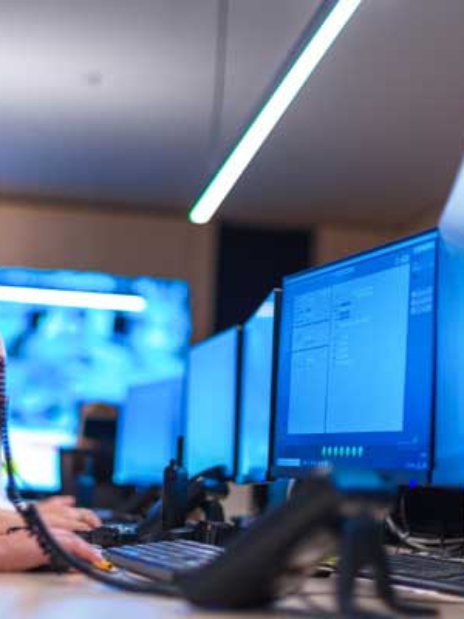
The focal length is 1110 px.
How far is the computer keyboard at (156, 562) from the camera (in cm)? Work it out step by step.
Opposite edges: (111, 563), (223, 550)
True span ≈ 14.7 cm
Span in pixels = √((223 - 111)² + (563 - 550)²) = 113 px
Distance = focal length · true span / span in pixels = 1110 · 14.7 / 113 = 144.4 cm
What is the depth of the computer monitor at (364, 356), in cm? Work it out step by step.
Opposite edges: (420, 233), (413, 484)
True span ≈ 38.1 cm
Span in pixels = √((420 - 413)² + (484 - 233)²) = 251 px
Distance = focal length · true span / span in pixels = 1110 · 38.1 / 251 = 168.5 cm
